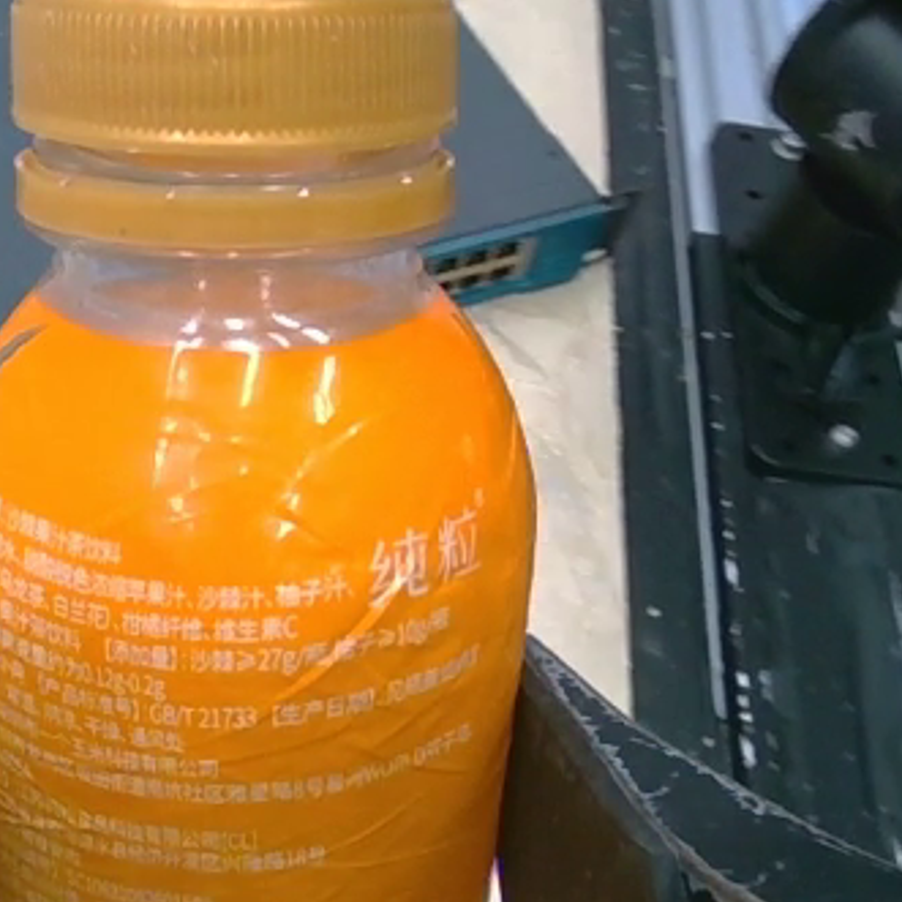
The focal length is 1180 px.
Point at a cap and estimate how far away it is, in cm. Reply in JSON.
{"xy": [257, 80], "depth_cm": 8.9}
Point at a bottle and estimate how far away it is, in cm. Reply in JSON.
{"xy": [232, 483], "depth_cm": 9.7}
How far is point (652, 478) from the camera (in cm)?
45.7
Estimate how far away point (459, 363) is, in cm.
10.8
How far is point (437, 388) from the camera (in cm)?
10.5
